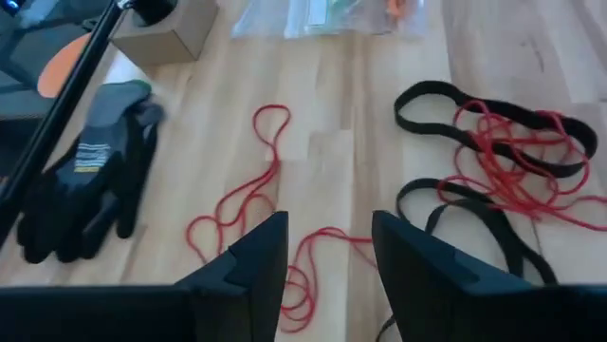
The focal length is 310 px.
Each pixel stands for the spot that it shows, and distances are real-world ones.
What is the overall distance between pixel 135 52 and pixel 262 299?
0.46 metres

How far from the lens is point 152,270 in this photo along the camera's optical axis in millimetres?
288

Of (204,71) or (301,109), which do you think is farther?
(204,71)

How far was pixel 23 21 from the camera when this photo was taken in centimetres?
167.1

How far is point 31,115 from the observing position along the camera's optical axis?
1985 mm

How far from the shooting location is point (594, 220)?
0.21 m

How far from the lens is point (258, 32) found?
1.308ft

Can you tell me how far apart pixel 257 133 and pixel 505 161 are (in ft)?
0.75

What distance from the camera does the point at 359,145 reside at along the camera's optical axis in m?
0.29

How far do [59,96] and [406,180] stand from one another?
0.48 meters

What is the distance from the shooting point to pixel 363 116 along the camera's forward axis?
0.30 m

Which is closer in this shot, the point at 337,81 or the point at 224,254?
the point at 224,254

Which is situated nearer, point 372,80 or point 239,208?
point 239,208

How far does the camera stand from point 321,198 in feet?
0.90

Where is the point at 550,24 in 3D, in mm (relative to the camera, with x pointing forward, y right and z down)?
(286, 231, -141)

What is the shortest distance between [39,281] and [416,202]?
386 millimetres

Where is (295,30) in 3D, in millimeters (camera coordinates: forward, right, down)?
(379, -13, -176)
